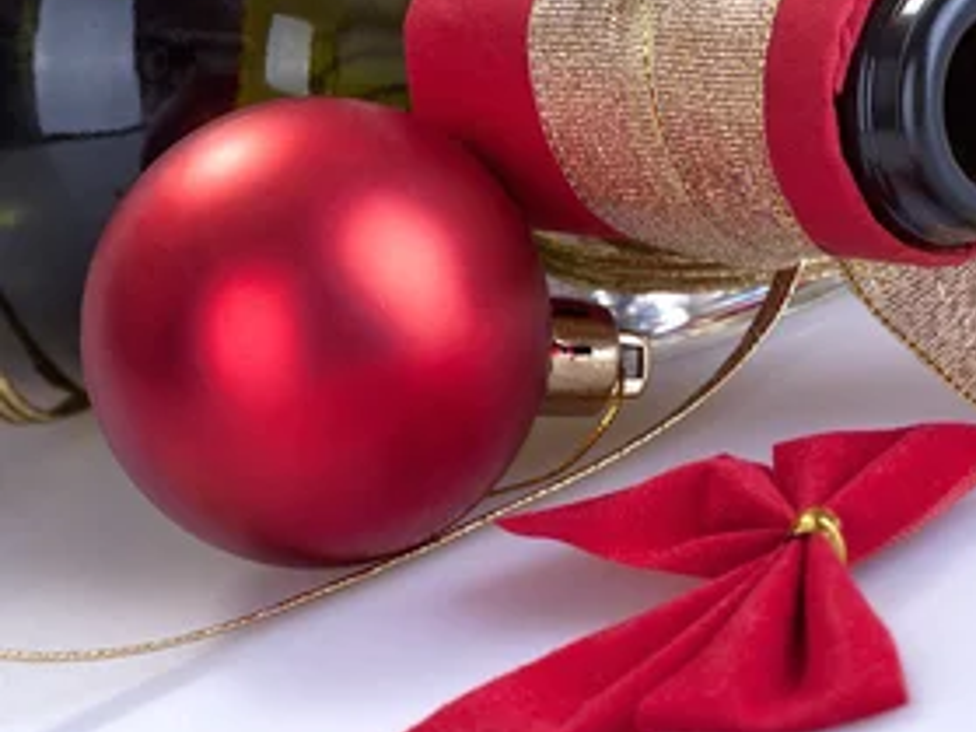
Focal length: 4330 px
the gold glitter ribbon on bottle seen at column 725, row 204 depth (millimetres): 440
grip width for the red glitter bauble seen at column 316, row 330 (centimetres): 4.8
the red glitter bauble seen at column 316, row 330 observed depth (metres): 0.438
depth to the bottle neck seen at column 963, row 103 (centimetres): 44.6
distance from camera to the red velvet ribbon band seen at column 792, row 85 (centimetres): 42.7
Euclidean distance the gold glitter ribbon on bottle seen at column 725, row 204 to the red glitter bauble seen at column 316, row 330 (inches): 1.7
